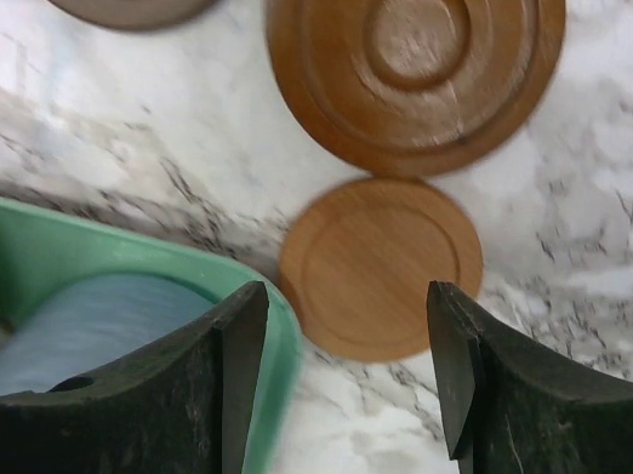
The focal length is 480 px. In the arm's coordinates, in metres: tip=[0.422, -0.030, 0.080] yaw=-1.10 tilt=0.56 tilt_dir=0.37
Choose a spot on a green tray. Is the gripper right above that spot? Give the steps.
Green tray: pixel (35, 249)
Going straight down, the gripper lands at: (341, 232)
Error right in the image ~ -0.130 m
Error up in the image ~ -0.006 m
Image right, in the arm's axes = (cos(yaw), sin(yaw)) = (cos(-1.10), sin(-1.10)) = (0.454, -0.891)
Image up, in the arm's axes = (-sin(yaw), cos(yaw)) = (0.891, 0.454)
Move = error right * image right + error up * image up = -0.130 * (0.454, -0.891) + (-0.006) * (0.891, 0.454) = (-0.064, 0.113) m
New position = tip + move = (0.422, -0.030) + (-0.064, 0.113) = (0.358, 0.083) m
Length of the move = sqrt((-0.064)**2 + 0.113**2) = 0.130 m
Lined up (within 0.02 m)? 0.130 >= 0.02, so no
